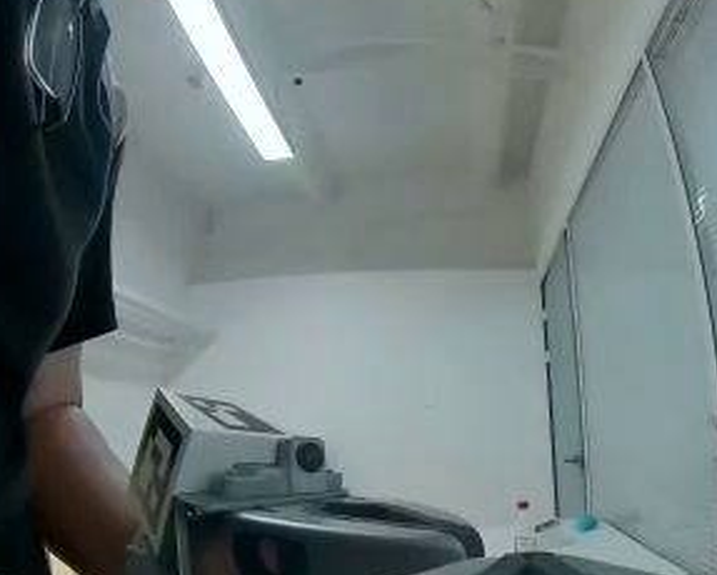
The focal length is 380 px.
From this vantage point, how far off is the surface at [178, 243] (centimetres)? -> 373.3 centimetres
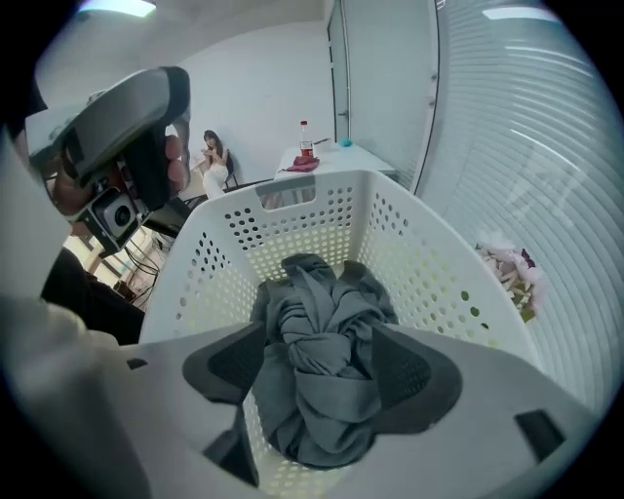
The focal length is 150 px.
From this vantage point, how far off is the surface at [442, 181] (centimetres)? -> 39.6 centimetres
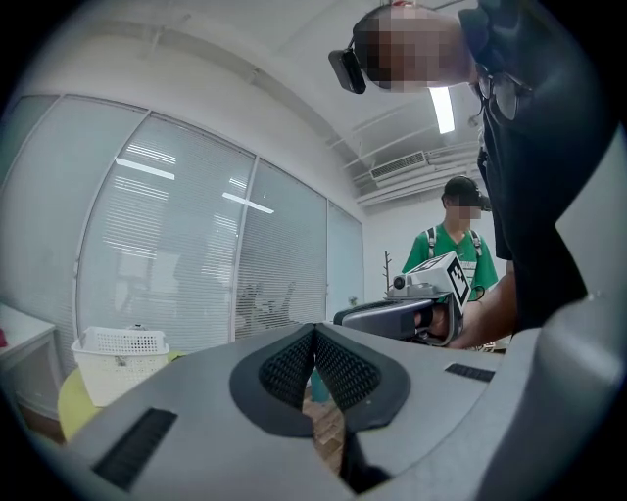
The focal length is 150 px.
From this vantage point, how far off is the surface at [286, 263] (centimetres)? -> 135.5 centimetres
